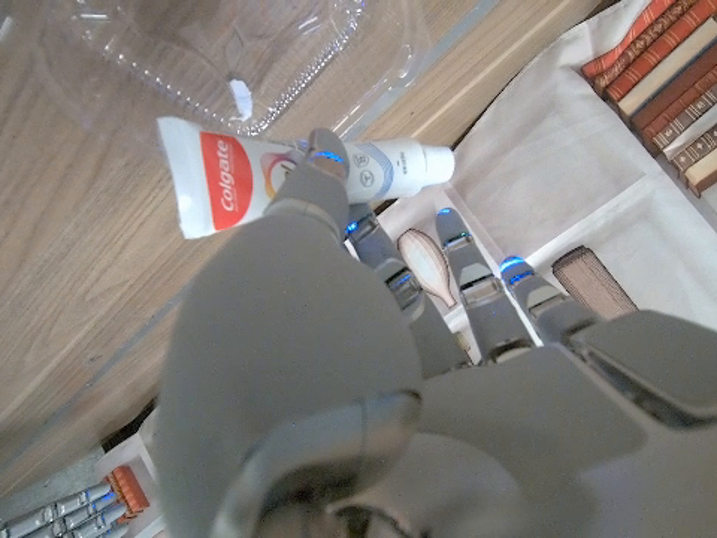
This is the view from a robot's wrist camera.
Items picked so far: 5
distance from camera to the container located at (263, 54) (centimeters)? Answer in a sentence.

The z-distance from the camera to the container located at (263, 54) is 19.8 centimeters.

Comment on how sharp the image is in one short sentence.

The image is somewhat soft and grainy, though the large brand lettering is still readable.

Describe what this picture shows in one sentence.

A grey robotic hand with blue lights on its fingertips holds a Colgate toothpaste tube over a wooden surface, beside a clear plastic container and a pale cloth printed with books and other items.

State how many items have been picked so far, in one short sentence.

So far, 5 items have been picked.

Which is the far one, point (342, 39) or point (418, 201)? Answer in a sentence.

Of point (342, 39) and point (418, 201), the one with the larger depth is point (418, 201).

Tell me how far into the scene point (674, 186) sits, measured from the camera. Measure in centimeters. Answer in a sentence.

The depth of point (674, 186) is 35.5 centimeters.

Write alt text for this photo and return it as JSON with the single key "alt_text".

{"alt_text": "Grey robotic hand gripping a white and red Colgate toothpaste tube above a wooden surface and a printed cloth"}

